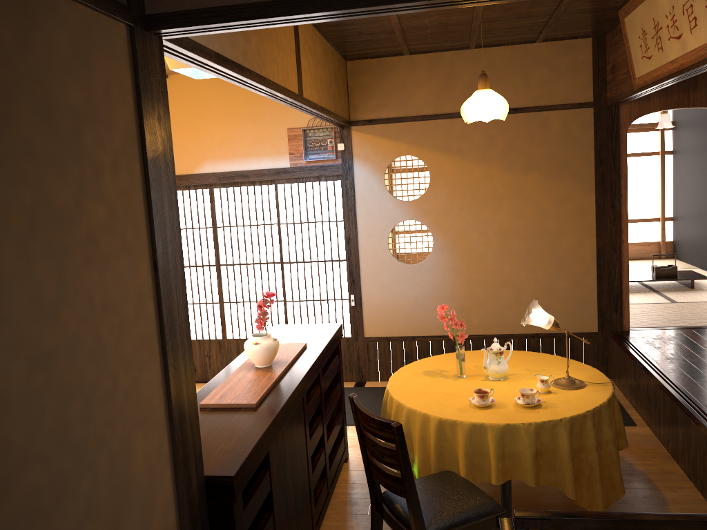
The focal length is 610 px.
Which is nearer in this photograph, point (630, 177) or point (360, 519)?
point (360, 519)

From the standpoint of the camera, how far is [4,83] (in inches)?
49.9

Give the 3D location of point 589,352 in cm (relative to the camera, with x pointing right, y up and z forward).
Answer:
(215, -96, 557)

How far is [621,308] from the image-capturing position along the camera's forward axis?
216 inches

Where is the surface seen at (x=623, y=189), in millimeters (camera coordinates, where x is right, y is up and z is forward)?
(2364, 508, 5367)

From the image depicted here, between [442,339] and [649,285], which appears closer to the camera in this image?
[442,339]

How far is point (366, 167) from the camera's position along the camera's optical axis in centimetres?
569

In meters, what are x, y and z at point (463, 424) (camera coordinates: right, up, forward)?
(0.56, -0.91, 3.12)

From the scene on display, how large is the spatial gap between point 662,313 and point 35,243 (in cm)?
606

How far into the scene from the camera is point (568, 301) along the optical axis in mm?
5553

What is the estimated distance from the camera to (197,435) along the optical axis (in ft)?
6.83

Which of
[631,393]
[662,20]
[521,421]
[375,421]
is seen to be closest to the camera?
[375,421]

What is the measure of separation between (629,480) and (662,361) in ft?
3.91

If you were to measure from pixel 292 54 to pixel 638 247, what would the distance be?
24.8 feet

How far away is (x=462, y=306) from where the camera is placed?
18.7ft

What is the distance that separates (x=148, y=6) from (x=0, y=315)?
1.07 meters

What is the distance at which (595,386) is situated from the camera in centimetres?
350

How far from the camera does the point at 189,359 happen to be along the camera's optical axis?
204 cm

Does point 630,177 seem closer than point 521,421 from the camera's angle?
No

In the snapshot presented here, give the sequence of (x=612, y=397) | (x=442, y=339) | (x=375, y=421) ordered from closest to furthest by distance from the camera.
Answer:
(x=375, y=421), (x=612, y=397), (x=442, y=339)

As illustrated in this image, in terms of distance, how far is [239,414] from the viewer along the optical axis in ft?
8.76

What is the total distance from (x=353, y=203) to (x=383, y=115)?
0.86 m

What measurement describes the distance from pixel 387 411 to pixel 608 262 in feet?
9.48
